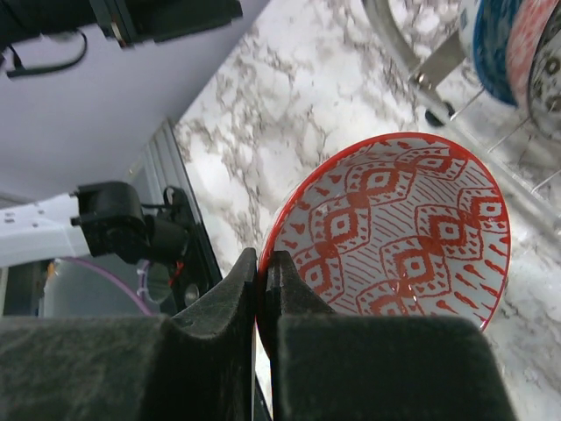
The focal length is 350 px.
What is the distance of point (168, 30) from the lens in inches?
9.42

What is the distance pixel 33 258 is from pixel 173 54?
1.295 feet

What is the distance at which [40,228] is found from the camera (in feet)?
1.205

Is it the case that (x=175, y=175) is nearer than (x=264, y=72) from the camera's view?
No

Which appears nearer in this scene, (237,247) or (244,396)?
(244,396)

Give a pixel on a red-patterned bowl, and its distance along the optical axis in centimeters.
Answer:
[394, 238], 17.7 centimeters

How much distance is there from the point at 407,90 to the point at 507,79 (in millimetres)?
150

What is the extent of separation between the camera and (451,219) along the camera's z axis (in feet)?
0.557

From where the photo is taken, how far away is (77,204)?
0.396 metres

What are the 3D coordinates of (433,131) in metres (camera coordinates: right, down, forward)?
(0.134, -0.072, 0.305)

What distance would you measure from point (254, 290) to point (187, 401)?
65mm

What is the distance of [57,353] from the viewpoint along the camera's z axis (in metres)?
0.032

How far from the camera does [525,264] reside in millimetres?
234

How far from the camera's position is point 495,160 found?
0.265m

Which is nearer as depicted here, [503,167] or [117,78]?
[503,167]

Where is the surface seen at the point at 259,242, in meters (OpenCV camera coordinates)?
(-0.026, 0.036, 0.408)

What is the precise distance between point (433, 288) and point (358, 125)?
225 mm

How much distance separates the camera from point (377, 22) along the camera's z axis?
0.704ft
